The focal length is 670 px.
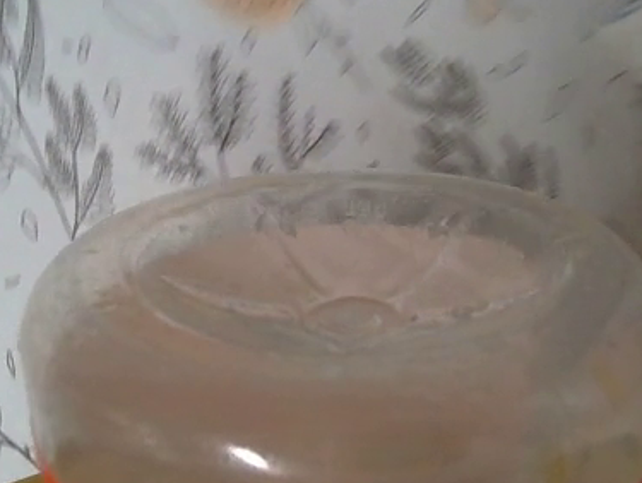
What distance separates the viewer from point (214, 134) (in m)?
0.170

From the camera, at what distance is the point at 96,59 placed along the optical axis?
6.42 inches

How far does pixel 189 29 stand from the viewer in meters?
0.167

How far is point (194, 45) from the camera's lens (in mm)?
167

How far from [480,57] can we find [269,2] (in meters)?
0.059

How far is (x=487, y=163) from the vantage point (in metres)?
0.185

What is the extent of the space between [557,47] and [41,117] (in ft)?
0.457

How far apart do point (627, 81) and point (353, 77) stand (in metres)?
0.083

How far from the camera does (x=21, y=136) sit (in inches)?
6.33

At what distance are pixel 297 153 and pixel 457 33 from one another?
5.6 centimetres

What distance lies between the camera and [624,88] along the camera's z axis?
7.56 inches

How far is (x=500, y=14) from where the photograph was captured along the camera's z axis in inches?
7.20

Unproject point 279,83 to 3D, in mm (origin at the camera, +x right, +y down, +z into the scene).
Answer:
(-11, -41, 172)

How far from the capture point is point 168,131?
6.59 inches

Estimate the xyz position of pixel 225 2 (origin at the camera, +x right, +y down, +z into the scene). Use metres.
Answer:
(-0.024, -0.060, 0.168)

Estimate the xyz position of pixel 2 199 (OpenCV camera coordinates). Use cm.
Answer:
(-7.6, -1.0, 16.1)

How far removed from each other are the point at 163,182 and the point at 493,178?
8.9 centimetres

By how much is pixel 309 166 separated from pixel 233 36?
0.125ft
